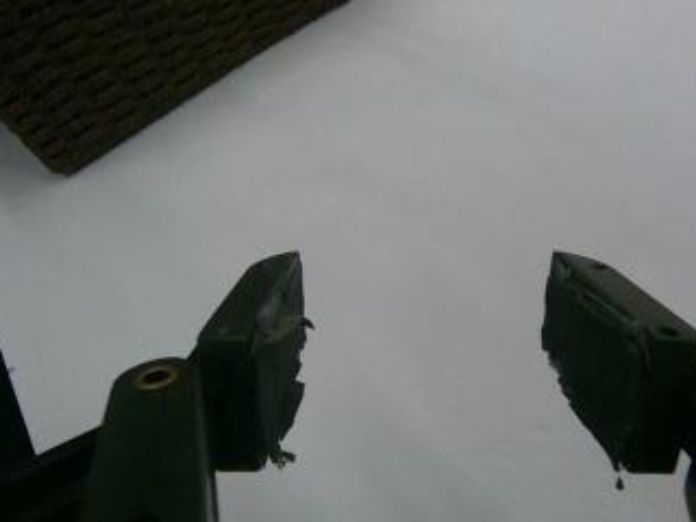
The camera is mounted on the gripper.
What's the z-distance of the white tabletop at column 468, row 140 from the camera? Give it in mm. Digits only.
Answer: 284
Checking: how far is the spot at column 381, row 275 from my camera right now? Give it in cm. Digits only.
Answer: 24.4
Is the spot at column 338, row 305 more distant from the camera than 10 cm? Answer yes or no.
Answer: Yes
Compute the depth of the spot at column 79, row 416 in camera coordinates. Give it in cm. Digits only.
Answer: 23.9
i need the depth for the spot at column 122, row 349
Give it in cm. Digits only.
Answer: 25.7
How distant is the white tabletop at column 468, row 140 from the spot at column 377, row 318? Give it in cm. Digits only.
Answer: 12.9
